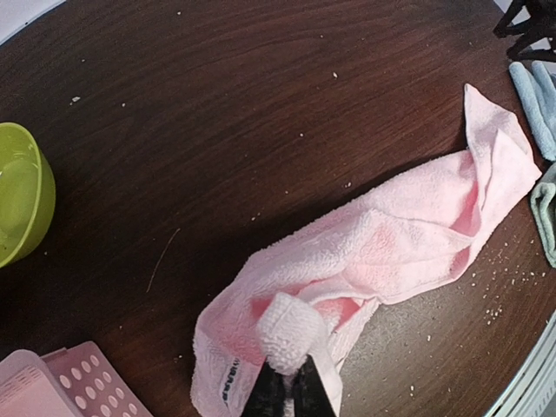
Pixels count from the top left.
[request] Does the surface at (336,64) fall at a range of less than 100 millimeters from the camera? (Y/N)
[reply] N
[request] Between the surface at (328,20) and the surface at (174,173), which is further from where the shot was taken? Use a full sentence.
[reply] Checking the surface at (174,173) against the surface at (328,20), the farther from the camera turns out to be the surface at (328,20).
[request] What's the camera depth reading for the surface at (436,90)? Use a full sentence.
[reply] The depth of the surface at (436,90) is 286 millimeters.
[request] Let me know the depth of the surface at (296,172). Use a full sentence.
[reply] The camera is separated from the surface at (296,172) by 237 millimeters.
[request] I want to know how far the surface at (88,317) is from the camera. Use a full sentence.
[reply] The surface at (88,317) appears at a camera distance of 186 millimeters.
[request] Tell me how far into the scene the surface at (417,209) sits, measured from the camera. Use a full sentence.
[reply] The camera is separated from the surface at (417,209) by 227 millimeters.
